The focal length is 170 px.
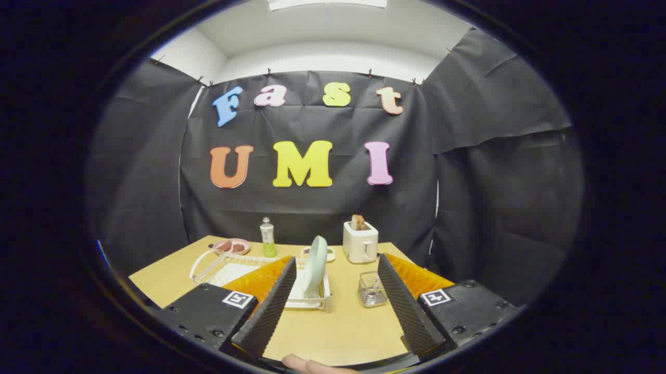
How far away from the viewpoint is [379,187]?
0.981 metres

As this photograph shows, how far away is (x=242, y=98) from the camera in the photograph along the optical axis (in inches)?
33.64

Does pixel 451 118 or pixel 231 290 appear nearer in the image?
pixel 231 290

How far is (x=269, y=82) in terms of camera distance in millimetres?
879

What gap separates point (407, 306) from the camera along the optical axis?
0.212ft

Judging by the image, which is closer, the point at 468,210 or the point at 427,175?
the point at 468,210

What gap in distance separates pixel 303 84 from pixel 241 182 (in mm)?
858

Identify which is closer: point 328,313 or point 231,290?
point 231,290

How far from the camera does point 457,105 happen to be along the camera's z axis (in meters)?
0.658

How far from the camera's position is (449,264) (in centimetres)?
74.9

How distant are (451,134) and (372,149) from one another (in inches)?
20.66

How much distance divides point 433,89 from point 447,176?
0.736 metres

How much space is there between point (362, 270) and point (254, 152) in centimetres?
92.5

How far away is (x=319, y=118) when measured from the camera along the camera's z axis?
0.948 m

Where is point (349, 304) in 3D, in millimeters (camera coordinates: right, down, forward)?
(37, 388, 389)

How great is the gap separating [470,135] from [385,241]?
888 millimetres

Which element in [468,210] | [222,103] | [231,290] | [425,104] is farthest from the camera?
[425,104]

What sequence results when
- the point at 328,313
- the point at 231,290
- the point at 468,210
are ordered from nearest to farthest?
the point at 231,290 < the point at 328,313 < the point at 468,210

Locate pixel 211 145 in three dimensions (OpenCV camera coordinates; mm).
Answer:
(-841, -353, 838)

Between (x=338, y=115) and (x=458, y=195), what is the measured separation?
36.03 inches

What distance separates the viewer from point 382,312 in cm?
33.1

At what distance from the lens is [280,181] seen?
925 mm

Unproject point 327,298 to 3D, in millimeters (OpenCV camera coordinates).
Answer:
(-27, 309, 336)
